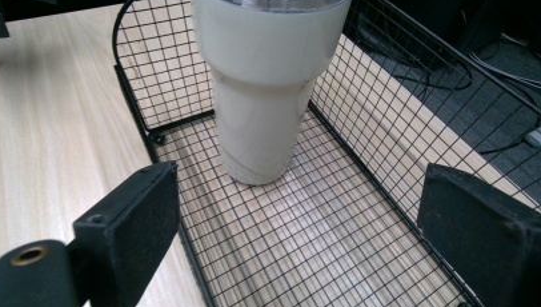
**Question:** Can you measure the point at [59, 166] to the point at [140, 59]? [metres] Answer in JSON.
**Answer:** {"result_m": 0.188}

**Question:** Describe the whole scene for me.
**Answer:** A white tumbler with a clear lid stands in a black wire mesh basket on a light wood-grain table. Two dark gripper fingers reach in from the left and right sides. Some cables lie on a dark floor in the upper right.

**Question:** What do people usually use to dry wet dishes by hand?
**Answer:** A dish towel

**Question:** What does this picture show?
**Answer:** It shows a white tumbler standing in a black wire basket on a pale wooden-looking table, with dark gripper fingers on either side of the view.

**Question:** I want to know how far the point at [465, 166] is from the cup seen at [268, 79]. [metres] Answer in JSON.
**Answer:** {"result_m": 0.294}

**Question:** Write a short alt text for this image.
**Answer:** A white tumbler in a black wire basket, seen from a gripper's camera.

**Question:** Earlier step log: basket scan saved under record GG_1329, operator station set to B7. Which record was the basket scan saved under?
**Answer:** GG_1329

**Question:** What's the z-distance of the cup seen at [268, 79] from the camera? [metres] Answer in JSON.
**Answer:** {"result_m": 0.174}

